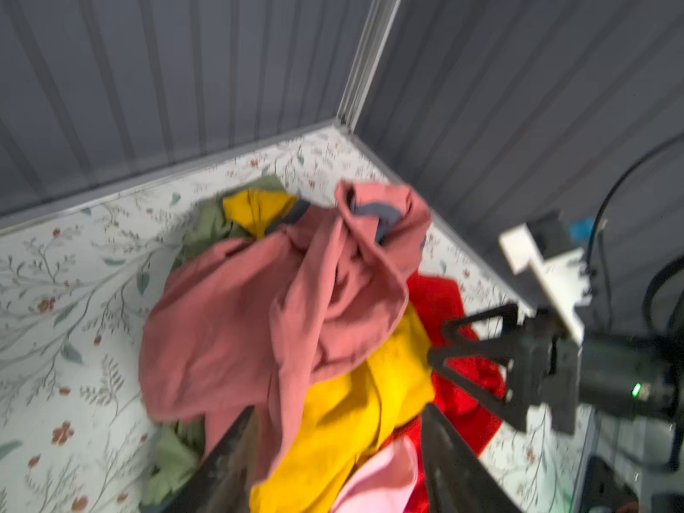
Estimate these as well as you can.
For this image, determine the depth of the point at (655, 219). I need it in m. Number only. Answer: 0.436
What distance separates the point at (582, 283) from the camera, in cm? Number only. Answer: 21.9
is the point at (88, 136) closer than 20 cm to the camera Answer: Nope
